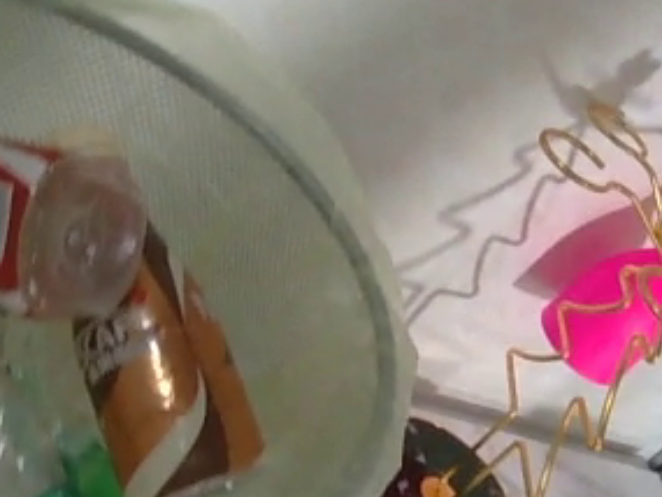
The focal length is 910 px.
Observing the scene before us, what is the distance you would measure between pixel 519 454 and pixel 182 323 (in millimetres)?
549

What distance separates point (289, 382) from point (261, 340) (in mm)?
25

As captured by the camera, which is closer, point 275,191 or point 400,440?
point 400,440

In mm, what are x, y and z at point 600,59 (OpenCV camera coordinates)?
(175, -122, 600)

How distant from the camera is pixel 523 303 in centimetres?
76.2

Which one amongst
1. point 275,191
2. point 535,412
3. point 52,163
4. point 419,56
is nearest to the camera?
point 52,163

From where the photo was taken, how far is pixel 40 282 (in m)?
0.310

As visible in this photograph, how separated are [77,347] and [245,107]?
12.4 centimetres

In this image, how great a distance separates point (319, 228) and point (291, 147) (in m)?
0.039

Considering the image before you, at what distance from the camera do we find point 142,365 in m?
0.343

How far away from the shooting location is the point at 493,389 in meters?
0.843

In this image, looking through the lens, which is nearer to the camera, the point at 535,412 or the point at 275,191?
the point at 275,191

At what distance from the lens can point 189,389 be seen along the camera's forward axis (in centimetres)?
34.2

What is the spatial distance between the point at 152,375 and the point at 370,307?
87 mm

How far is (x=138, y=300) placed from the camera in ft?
1.151

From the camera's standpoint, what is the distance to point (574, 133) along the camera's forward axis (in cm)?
64.1

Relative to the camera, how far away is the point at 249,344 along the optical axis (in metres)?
0.379

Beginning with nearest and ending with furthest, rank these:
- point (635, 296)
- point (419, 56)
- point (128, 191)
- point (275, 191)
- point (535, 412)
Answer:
point (128, 191) → point (275, 191) → point (419, 56) → point (635, 296) → point (535, 412)

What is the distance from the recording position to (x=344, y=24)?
1.819ft

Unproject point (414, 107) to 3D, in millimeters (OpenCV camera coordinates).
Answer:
(55, -90, 604)

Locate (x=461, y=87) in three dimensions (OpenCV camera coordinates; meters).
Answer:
(0.084, -0.103, 0.598)

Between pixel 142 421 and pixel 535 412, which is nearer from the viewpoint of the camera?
pixel 142 421

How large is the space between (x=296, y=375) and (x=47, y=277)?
10.4cm
